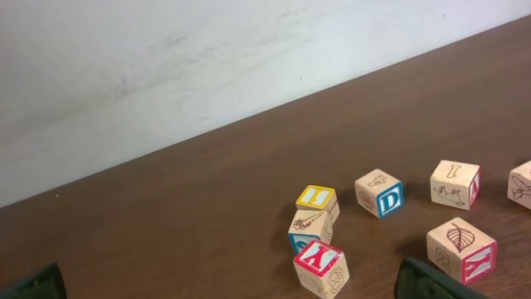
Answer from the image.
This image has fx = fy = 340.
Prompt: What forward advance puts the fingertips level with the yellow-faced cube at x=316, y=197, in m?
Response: about 0.211 meters

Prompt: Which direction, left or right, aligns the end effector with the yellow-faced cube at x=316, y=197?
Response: right

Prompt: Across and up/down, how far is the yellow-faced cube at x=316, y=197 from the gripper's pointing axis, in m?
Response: 0.082 meters right, 0.108 meters down

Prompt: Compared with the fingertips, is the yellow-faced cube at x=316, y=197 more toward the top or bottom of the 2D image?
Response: top

